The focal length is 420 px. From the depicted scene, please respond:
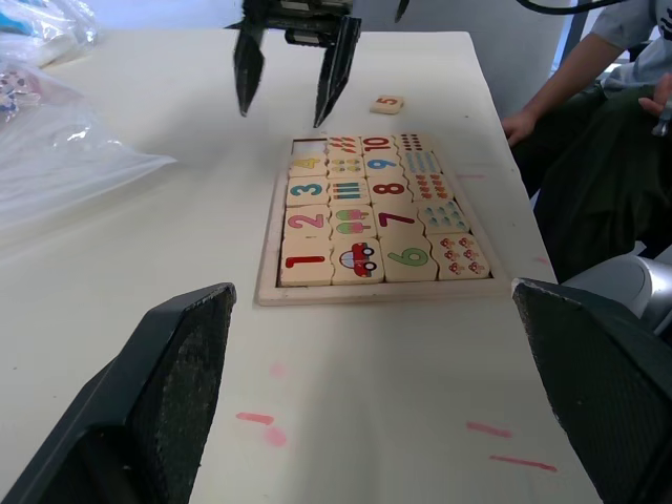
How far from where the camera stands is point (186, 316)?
2.84 inches

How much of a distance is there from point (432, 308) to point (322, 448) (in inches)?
3.43

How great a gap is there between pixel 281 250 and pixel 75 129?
224 millimetres

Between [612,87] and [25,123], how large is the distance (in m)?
1.059

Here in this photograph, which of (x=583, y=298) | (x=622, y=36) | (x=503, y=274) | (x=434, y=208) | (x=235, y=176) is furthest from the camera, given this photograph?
(x=622, y=36)

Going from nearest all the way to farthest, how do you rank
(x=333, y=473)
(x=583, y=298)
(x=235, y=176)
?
(x=583, y=298), (x=333, y=473), (x=235, y=176)

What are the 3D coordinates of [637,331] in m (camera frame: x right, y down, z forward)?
(0.051, 0.013, 0.069)

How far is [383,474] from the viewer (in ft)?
0.473

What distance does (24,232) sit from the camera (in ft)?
0.837

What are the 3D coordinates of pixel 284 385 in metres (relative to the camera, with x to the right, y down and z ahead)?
(-0.021, 0.056, 0.172)

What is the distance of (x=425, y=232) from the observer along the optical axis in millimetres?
247

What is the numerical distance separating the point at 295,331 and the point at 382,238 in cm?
7.9

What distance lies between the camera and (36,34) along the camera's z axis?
55.2 centimetres

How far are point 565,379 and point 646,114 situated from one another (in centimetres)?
91.5

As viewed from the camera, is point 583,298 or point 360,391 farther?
point 360,391

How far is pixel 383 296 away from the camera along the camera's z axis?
0.209 meters

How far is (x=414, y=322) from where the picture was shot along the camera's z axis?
0.198 meters

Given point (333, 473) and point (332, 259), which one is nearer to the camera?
point (333, 473)

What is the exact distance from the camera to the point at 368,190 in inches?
11.23

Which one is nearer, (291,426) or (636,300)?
(291,426)

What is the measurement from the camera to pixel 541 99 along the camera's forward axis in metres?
0.902

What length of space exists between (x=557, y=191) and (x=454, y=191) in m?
0.674

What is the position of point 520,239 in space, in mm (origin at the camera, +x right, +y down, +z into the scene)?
(112, -7, 249)
